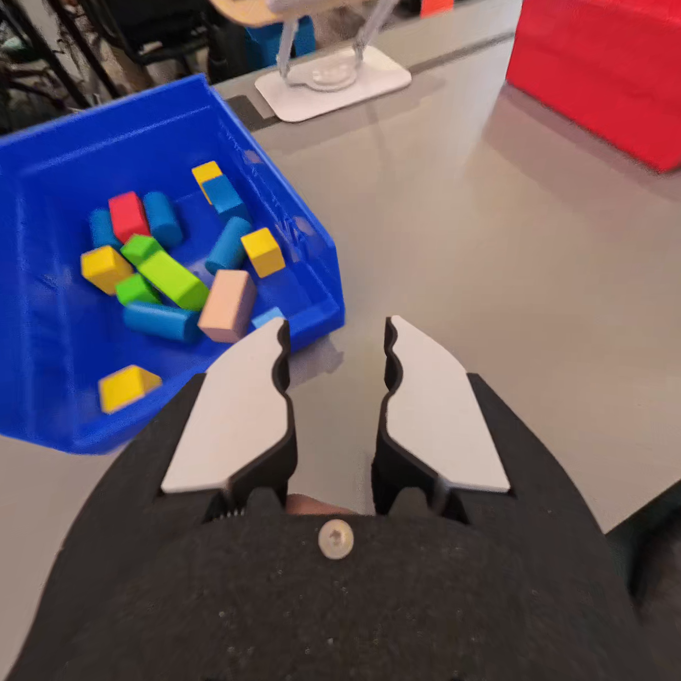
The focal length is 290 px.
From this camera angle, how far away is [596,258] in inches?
10.83

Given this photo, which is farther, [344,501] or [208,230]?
[208,230]

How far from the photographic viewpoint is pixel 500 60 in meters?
0.454

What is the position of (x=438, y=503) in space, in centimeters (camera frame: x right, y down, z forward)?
(2.2, 3.7, 6.4)

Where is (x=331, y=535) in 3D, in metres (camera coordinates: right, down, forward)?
(-0.002, 0.035, 0.051)

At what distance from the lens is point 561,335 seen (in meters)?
0.244

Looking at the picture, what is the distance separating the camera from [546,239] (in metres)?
0.290

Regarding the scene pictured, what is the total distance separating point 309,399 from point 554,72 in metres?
0.512

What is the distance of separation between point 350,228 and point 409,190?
0.295 feet

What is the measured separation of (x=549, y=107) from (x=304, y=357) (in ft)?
1.575

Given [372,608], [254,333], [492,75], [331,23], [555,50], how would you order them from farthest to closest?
[331,23]
[492,75]
[555,50]
[254,333]
[372,608]

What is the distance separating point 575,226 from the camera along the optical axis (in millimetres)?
294

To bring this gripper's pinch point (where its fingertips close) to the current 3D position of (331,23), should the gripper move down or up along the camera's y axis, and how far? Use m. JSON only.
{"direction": "up", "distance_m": 2.470}

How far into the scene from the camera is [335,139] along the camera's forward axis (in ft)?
1.305

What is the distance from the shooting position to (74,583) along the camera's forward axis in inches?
1.85

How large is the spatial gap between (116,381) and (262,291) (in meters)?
0.142

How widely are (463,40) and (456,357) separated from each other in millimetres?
601

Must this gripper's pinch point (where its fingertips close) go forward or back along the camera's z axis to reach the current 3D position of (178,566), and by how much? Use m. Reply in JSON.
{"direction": "back", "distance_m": 0.097}

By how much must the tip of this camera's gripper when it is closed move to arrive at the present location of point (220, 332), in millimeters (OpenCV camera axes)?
(-102, 3, 104)

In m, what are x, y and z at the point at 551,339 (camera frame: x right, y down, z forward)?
(0.179, 0.000, 0.243)

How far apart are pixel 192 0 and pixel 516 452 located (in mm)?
1891

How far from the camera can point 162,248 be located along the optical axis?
0.307m

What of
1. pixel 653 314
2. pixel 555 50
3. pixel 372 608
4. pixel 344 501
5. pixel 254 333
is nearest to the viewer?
pixel 372 608

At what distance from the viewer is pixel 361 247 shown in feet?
1.007

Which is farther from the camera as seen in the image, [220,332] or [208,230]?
[208,230]

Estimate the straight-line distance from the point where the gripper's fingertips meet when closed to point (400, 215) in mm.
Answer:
234

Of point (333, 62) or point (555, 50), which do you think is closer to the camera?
point (555, 50)
